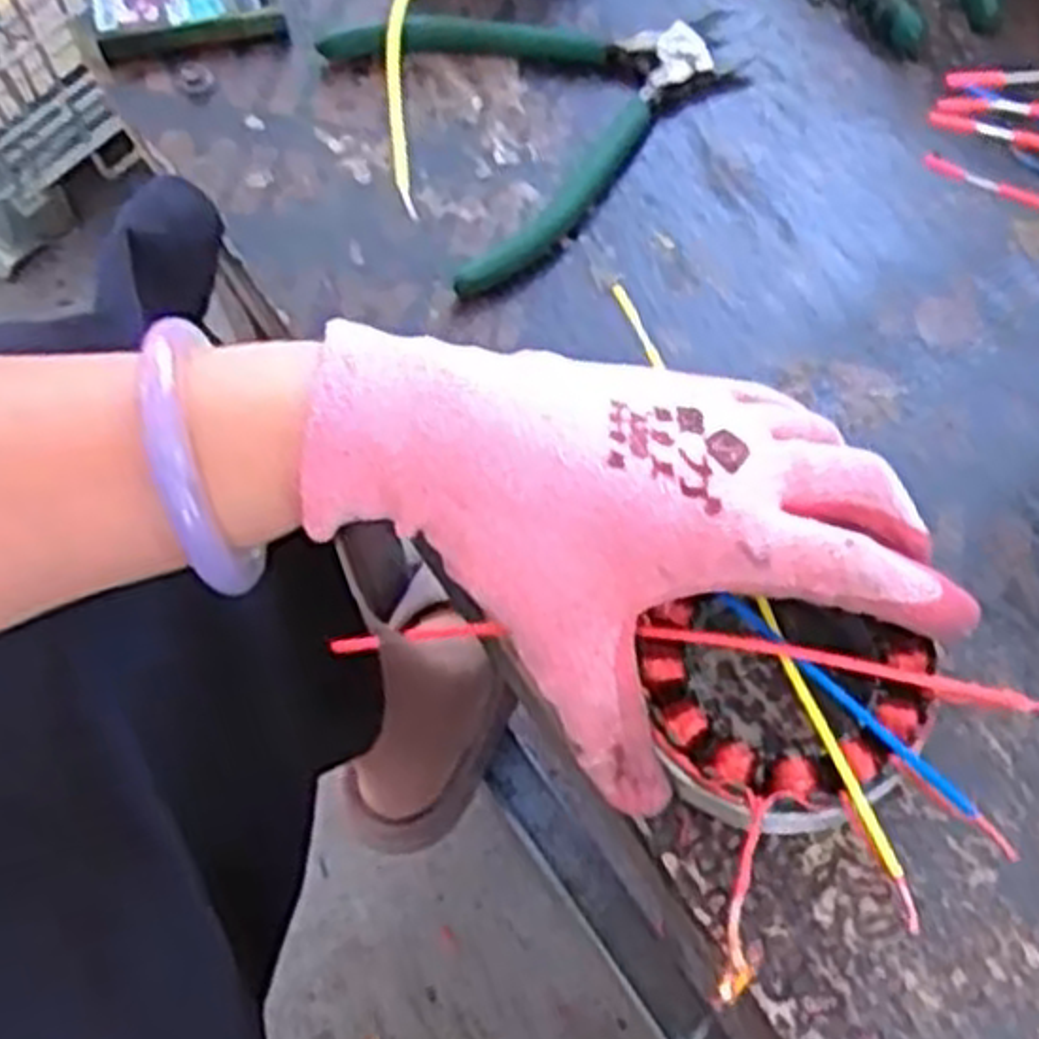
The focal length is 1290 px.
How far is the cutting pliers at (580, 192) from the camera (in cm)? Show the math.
Edge pixels: (319, 45), (740, 78)
Actual span across the view ≈ 15.2 cm
Span in pixels = √((740 − 319)² + (78 − 45)²) = 422 px
Depth = focal length × actual span ÷ span in pixels = 1290 × 15.2 ÷ 422 = 46.5 cm
